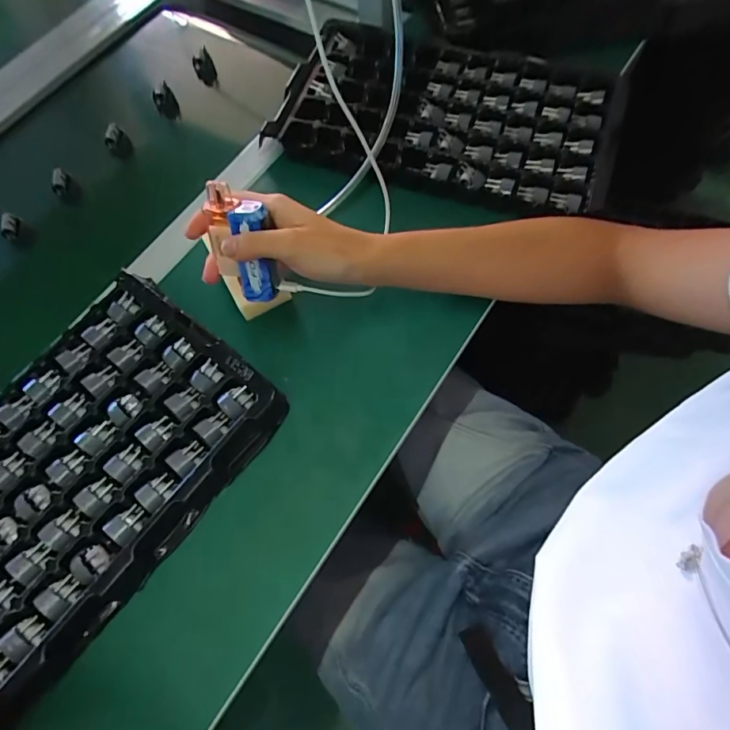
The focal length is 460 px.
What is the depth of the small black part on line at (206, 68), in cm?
61.5
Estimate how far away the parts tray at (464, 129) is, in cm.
51.6
